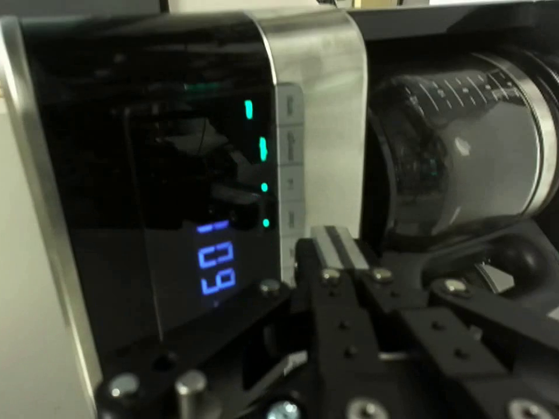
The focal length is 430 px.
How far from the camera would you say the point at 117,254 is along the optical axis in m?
0.154

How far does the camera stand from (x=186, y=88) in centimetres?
14.1

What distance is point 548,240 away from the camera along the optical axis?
11.13 inches

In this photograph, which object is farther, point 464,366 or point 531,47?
point 531,47

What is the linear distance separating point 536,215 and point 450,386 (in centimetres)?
25.6

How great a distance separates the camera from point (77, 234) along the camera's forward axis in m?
0.145

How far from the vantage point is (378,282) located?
5.08 inches

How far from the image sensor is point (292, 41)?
0.152 m

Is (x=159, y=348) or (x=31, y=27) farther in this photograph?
(x=31, y=27)

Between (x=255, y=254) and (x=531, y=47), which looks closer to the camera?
(x=255, y=254)

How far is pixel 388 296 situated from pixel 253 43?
0.094m

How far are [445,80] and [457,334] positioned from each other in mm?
183

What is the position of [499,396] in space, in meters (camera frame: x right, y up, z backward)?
(0.039, -0.033, -0.078)

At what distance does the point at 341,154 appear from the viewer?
0.587 ft

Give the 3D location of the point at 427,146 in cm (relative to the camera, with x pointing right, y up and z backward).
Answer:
(7.8, 3.3, -23.2)

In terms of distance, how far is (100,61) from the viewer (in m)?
0.128

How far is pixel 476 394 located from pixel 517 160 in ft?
0.690
